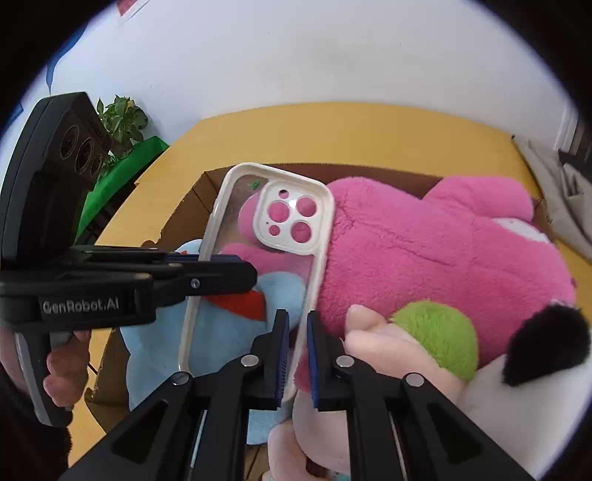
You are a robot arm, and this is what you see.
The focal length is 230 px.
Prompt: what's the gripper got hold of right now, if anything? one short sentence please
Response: the black jaws are at the bottom edge of a clear phone case with a pale rim.

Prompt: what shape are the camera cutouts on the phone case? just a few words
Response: round holes

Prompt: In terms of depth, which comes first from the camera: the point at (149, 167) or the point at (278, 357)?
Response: point at (278, 357)

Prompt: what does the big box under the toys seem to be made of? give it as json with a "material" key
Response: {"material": "cardboard"}

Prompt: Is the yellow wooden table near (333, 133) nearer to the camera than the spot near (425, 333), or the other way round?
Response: spot near (425, 333)

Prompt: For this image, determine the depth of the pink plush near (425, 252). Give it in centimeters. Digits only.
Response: 11.2

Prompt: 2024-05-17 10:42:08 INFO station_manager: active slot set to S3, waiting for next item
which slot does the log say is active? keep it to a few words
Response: slot S3

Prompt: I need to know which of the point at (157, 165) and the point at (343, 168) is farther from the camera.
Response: point at (157, 165)

